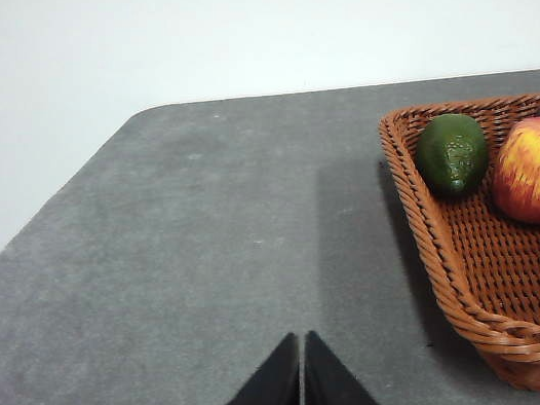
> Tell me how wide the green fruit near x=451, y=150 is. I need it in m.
0.052
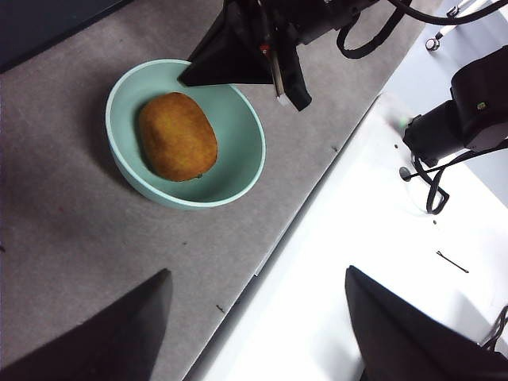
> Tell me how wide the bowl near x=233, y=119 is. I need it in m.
0.119
